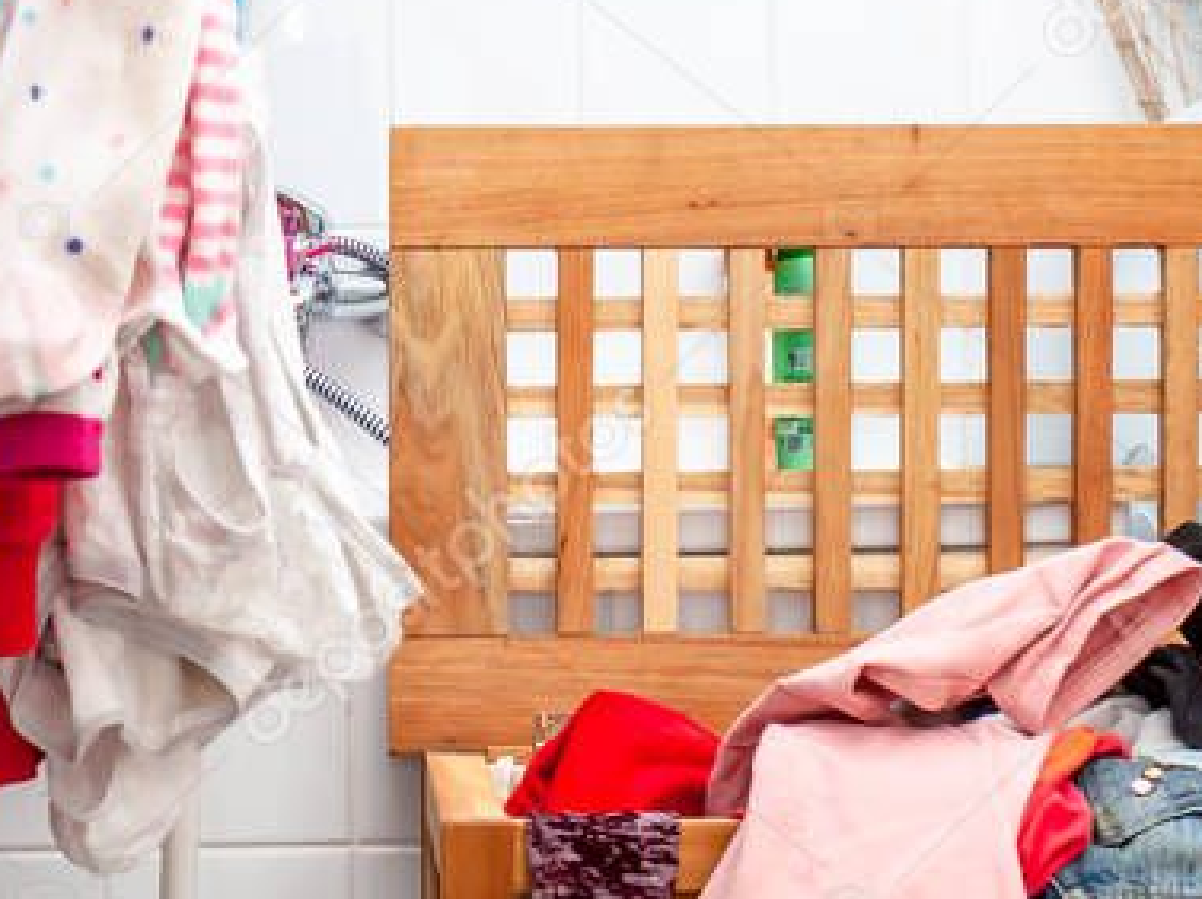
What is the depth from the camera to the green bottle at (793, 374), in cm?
214.1
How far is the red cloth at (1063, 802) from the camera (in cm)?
155.6
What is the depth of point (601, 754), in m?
1.77
